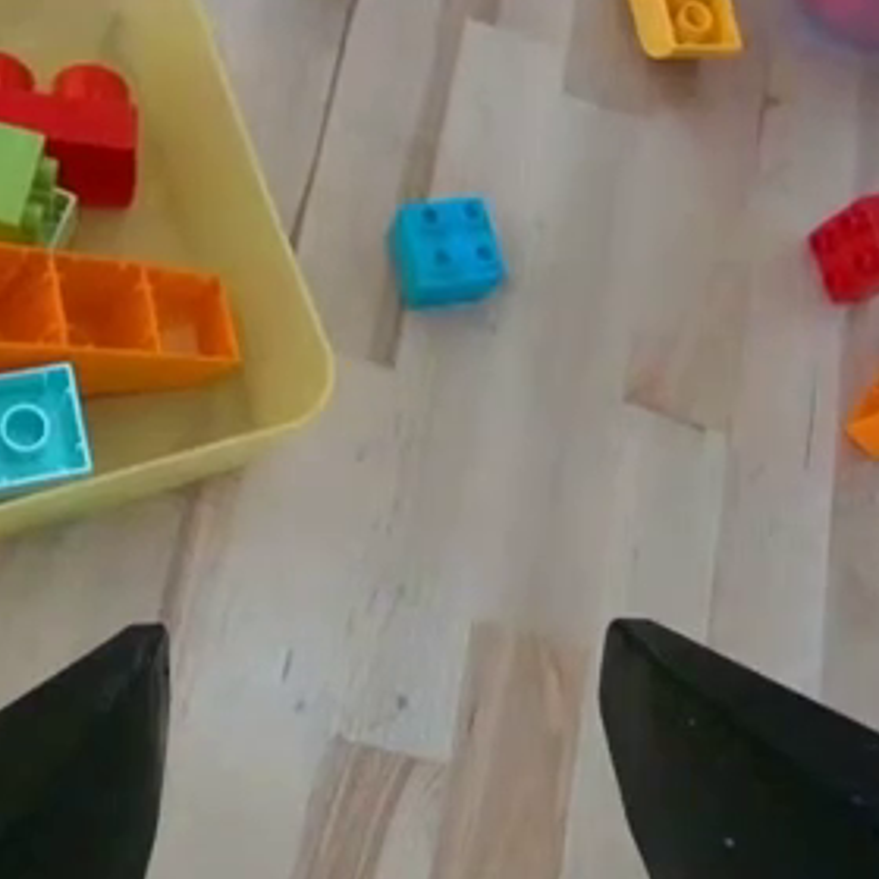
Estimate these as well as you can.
How wide is the blue block located at [444, 252], so I know how far to open the claw in millimeters? Roughly is fine. Return JSON.
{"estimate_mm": 36}
How far does the blue block located at [444, 252] lie from the point of view of this shot in millimeters? Roughly is fine. Return JSON.
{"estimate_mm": 356}
